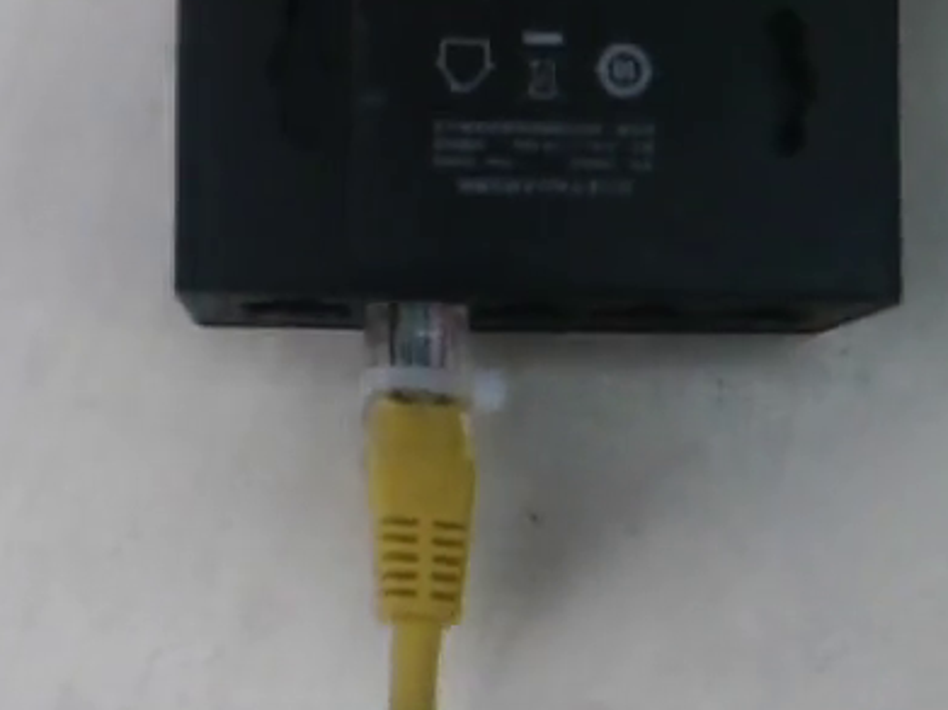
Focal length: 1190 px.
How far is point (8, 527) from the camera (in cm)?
14.7
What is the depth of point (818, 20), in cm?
13.0
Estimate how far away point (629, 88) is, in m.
0.128
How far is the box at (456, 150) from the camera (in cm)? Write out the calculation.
True size ≈ 7.7 cm
Endpoints: (175, 150), (898, 150)
Apparent size = 898 - 175 = 723 px
Distance = focal length · true size / apparent size = 1190 · 7.7 / 723 = 12.7 cm
